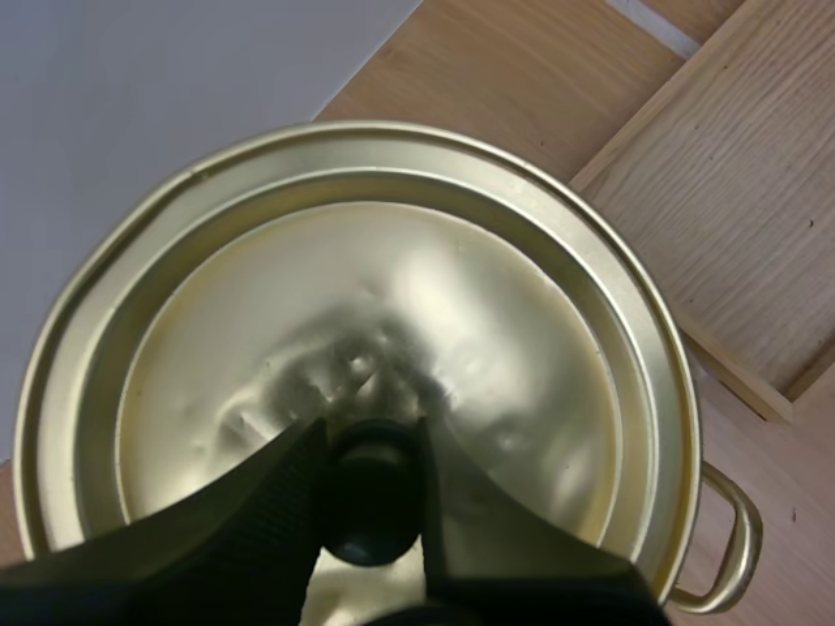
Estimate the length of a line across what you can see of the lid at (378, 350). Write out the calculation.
Actual span ≈ 16.2 cm
Endpoints: (46, 326), (687, 373)
Apparent span = sqrt((687 - 46)^2 + (373 - 326)^2) = 643 px
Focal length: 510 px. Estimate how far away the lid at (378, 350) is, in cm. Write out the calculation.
Depth = focal length * actual span / apparent span = 510 * 16.2 / 643 = 12.8 cm
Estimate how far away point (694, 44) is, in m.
0.29
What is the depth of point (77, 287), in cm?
12.5
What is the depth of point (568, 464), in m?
0.14
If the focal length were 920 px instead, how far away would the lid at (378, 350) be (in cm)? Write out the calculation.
Depth = focal length * actual span / apparent span = 920 * 16.2 / 643 = 23.2 cm
